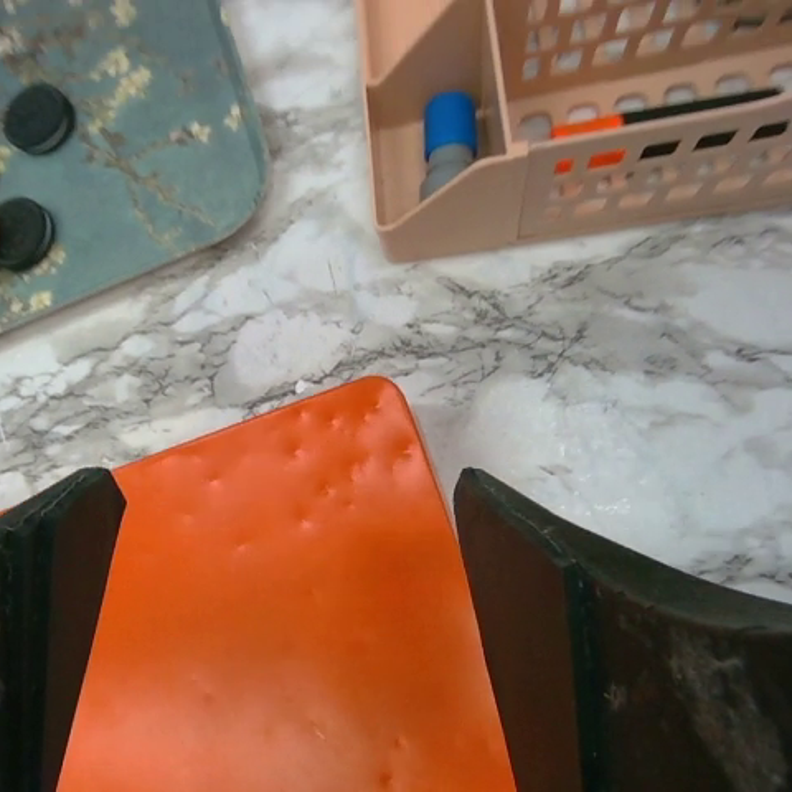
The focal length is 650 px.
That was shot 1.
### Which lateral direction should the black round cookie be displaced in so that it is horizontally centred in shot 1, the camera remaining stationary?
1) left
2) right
2) right

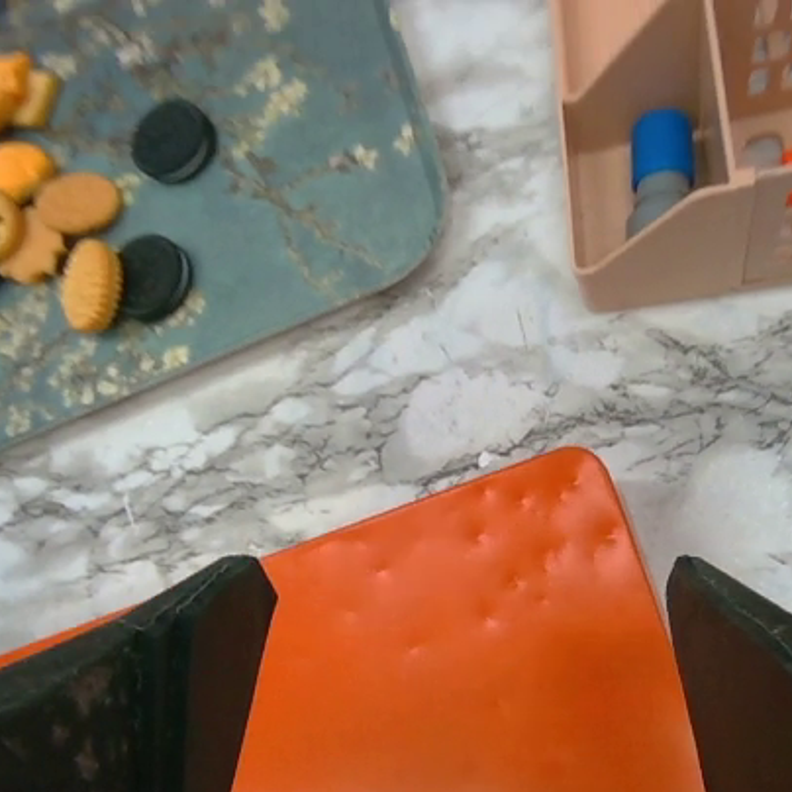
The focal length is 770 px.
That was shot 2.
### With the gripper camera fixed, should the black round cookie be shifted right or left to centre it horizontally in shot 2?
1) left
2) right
2) right

